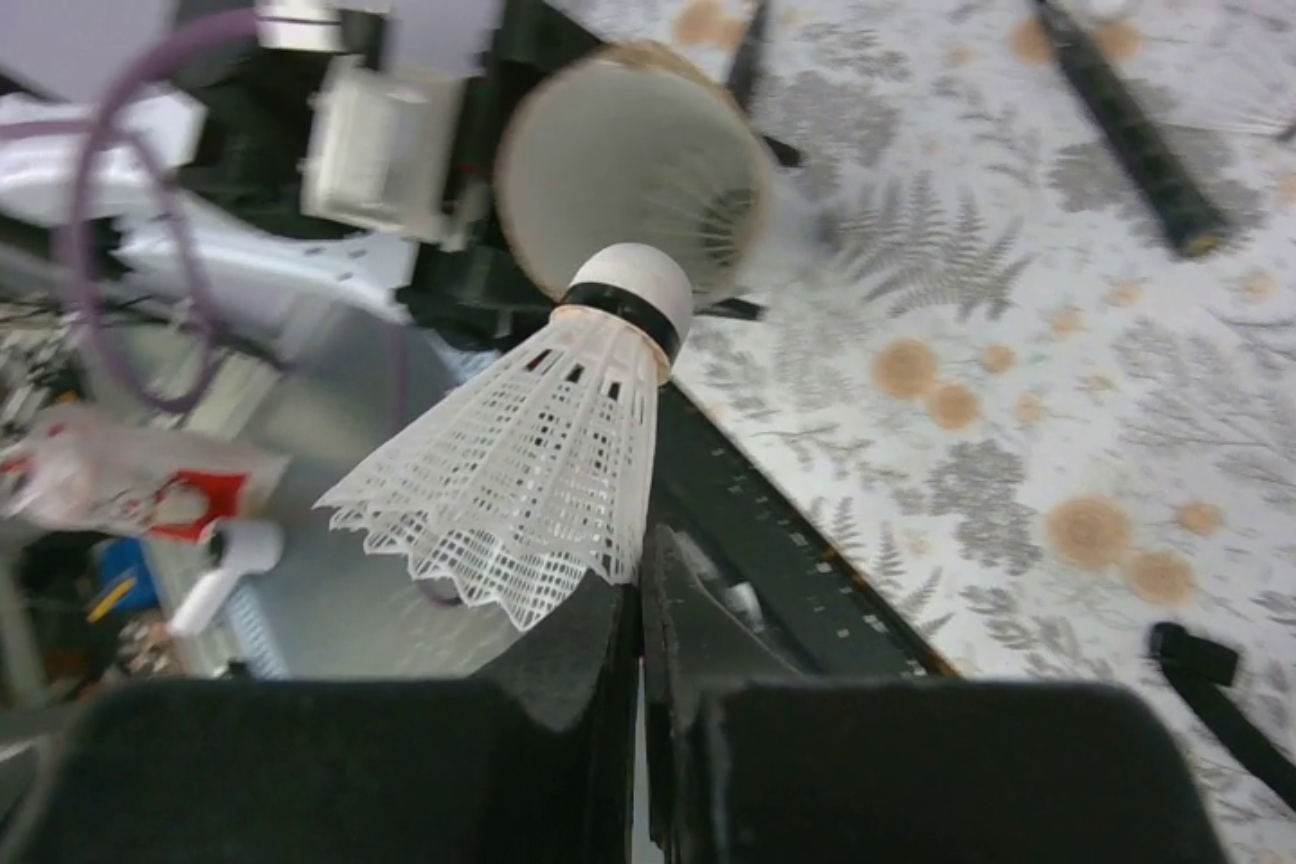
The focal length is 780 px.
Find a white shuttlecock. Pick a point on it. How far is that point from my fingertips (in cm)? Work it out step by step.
Where the fingertips would meet: pixel (642, 536), depth ≈ 14.9 cm
White shuttlecock: pixel (497, 494), depth ≈ 12.5 cm
Forward = object depth − fingertip depth = 12.5 − 14.9 = -2.4 cm
Right of the fingertips ≈ -2.3 cm
Down from the fingertips ≈ -1.0 cm
Straight-line distance = √(forward² + right² + down²) = √((-2.4)² + (-2.3)² + (-1.0)²) = 3.5 cm
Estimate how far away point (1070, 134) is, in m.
0.488
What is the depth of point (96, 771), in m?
0.031
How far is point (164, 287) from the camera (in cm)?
73.2
